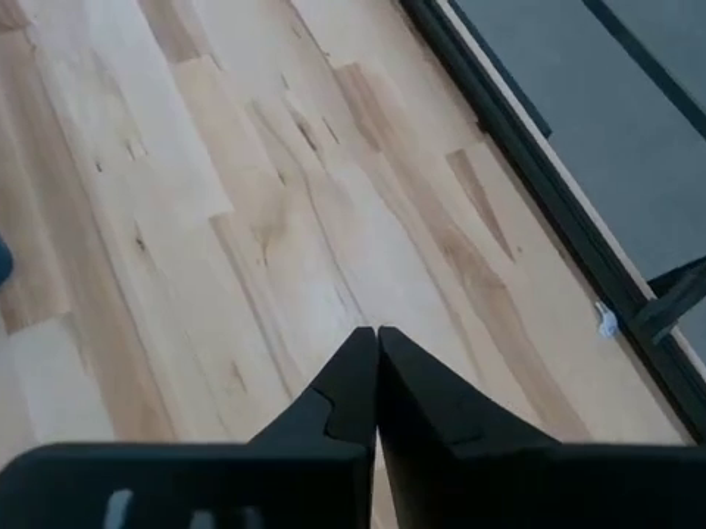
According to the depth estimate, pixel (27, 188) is 34.5 centimetres from the camera.
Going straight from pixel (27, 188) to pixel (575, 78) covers 167.1 centimetres.
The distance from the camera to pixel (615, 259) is 37.5 centimetres.
